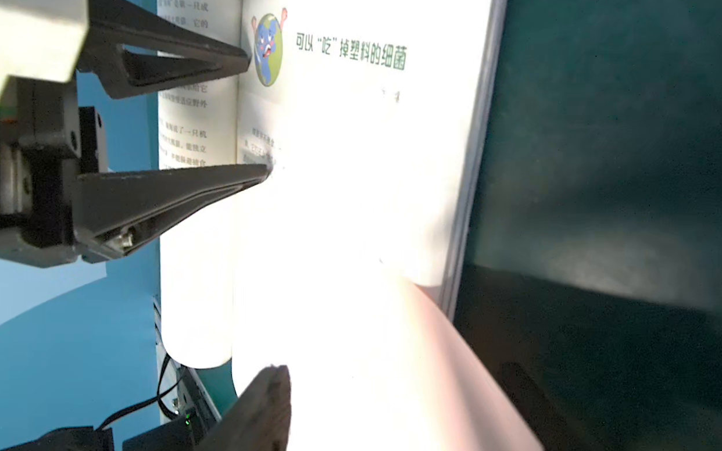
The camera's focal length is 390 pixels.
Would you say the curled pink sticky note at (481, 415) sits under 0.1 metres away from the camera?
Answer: yes
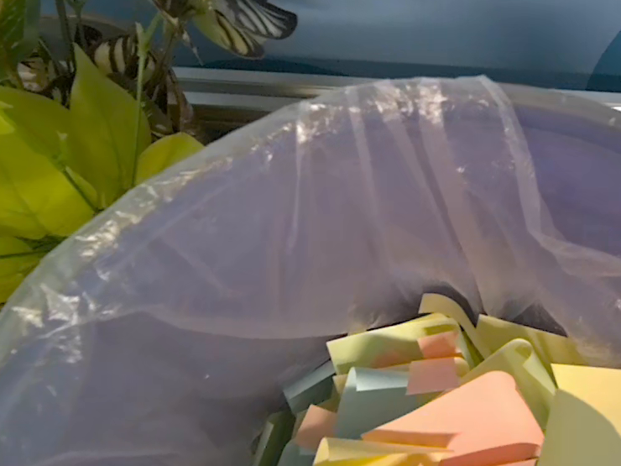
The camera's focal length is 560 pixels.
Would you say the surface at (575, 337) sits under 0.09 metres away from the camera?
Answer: no
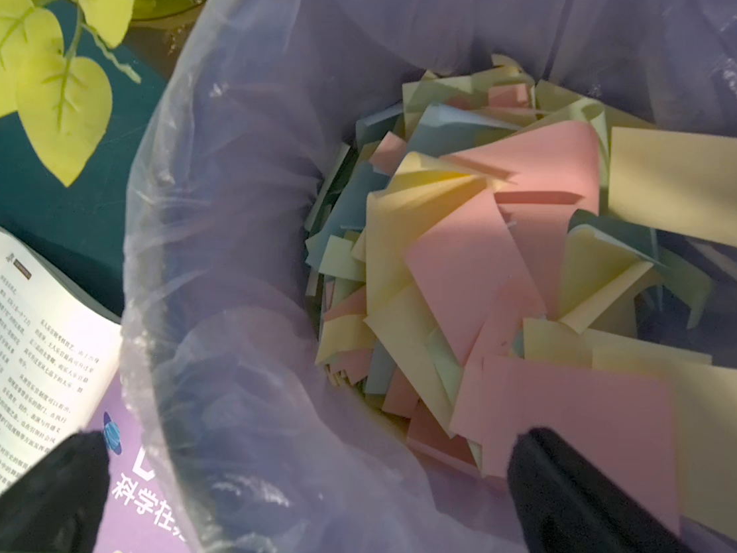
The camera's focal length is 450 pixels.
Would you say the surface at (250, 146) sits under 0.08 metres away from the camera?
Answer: no
